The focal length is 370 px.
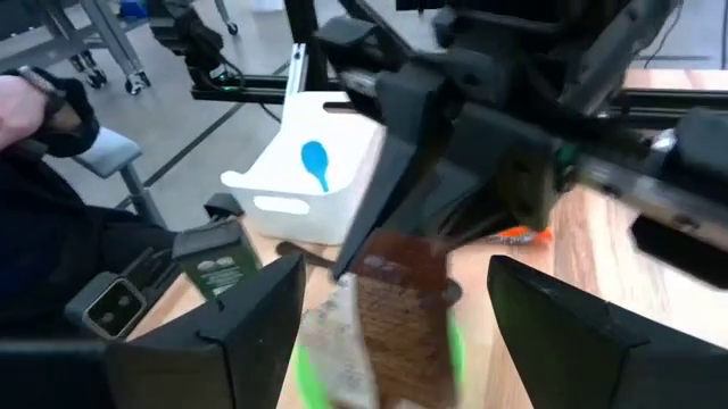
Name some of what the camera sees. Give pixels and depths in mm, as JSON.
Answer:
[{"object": "packet", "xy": [400, 318], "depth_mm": 121}]

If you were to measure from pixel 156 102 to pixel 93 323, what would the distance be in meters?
2.845

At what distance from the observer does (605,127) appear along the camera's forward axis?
0.111m

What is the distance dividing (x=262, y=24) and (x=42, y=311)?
3.928 meters

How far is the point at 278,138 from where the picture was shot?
0.469 metres

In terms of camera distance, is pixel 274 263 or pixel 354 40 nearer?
pixel 274 263

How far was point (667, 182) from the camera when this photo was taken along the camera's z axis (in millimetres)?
103

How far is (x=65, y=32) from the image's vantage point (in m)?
2.754

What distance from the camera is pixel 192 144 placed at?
2.212 metres

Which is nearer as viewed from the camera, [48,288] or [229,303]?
[229,303]

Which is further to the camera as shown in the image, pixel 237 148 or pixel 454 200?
pixel 237 148

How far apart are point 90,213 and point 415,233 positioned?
0.795 metres

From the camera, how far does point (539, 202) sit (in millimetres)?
125

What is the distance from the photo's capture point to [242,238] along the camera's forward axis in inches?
12.53

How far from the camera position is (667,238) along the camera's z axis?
121 millimetres

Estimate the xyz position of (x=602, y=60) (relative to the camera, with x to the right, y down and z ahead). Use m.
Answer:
(0.082, -0.050, 0.126)

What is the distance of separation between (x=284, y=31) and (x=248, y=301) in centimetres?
402.8

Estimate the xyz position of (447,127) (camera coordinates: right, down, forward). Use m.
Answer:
(0.033, -0.031, 0.146)
